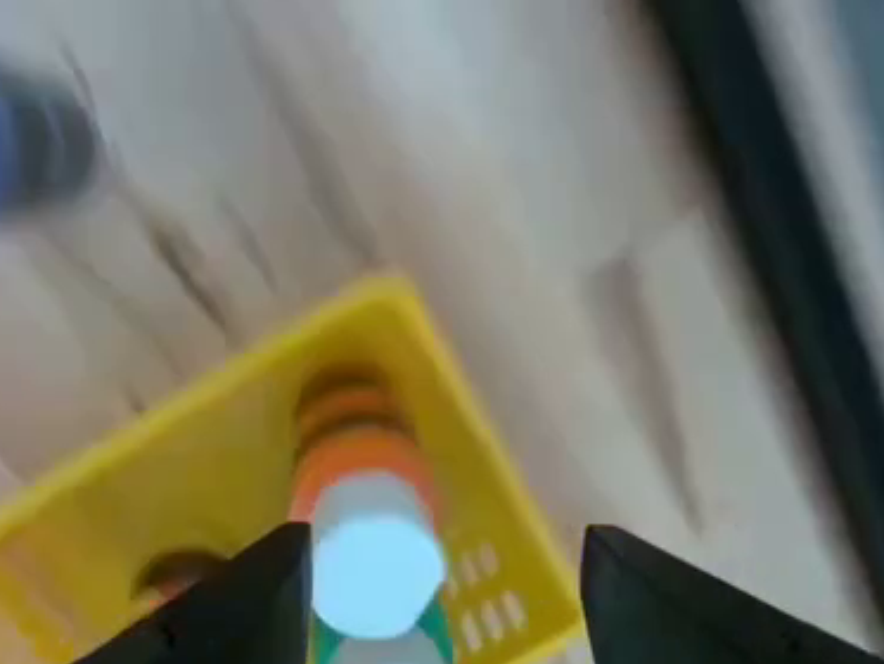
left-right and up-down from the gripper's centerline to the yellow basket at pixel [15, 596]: Left by 0.115 m / down by 0.068 m.
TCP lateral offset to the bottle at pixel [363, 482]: Left by 0.013 m.
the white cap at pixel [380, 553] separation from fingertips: 0.035 m.
